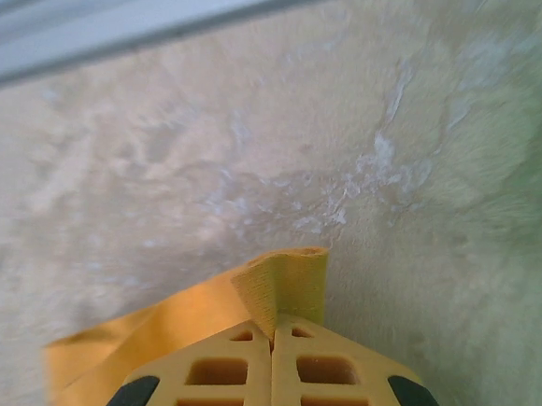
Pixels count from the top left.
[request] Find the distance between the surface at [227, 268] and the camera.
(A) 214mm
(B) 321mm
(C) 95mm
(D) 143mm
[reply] (D)
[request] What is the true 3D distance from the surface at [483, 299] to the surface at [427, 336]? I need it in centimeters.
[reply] 2.1cm
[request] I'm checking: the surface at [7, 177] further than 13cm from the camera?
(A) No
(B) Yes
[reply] (B)
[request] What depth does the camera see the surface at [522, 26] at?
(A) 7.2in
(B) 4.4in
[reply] (B)
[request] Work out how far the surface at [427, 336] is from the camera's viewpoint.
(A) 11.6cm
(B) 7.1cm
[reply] (A)
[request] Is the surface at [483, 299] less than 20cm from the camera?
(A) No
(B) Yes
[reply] (B)
